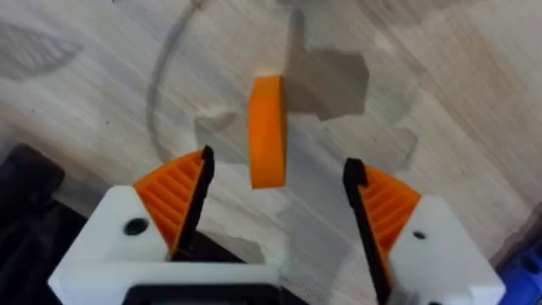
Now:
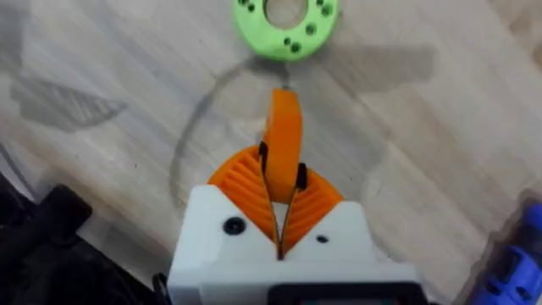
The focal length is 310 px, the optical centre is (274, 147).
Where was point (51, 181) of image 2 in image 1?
[10, 140]
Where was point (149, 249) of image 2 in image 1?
hidden
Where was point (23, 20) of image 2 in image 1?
out of view
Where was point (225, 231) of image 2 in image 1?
on the gripper
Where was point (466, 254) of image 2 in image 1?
[502, 226]
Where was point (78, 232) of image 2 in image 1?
[54, 195]
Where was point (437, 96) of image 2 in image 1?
[505, 31]
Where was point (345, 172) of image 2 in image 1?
[367, 132]
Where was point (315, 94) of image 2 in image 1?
[334, 29]
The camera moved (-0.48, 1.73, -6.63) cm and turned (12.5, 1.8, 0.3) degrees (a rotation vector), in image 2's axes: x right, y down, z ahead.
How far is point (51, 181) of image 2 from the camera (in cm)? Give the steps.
Match in image 1: (10, 140)
Lens distortion: small
Without the rotation = (10, 140) rotated by (-12.5, -1.8, -0.3) degrees = (-13, 211)
Parallax in x = -13 - 51 = -64 px
Pixels from centre = -13 - 274 = -287 px
Depth = (focal length * move right - pixels from centre * move ahead) / parallax = (310 * (-0.48) - (-287) * (-6.63)) / (-64) = (-148.8 - 1902.81) / (-64) = -2051.61 / (-64) = 32.1 cm
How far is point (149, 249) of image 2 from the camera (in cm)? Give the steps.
Match in image 1: hidden, so can't triangulate
Depth: about 34.8 cm
